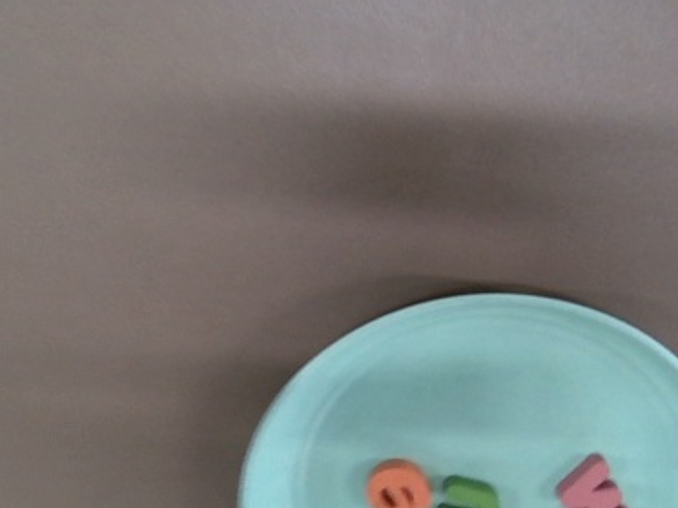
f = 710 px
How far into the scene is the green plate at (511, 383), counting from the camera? 26.8 cm
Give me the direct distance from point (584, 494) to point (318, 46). 19.9 cm
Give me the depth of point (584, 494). 26.9 cm
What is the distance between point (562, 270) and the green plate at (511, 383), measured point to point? 4.8 cm
